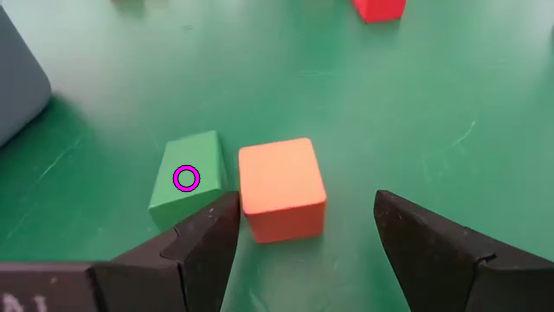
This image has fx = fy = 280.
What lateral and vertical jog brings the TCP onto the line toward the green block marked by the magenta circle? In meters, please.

0.050 metres left, 0.007 metres up.

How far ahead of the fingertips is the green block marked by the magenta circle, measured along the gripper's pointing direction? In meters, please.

Approx. 0.013 metres.

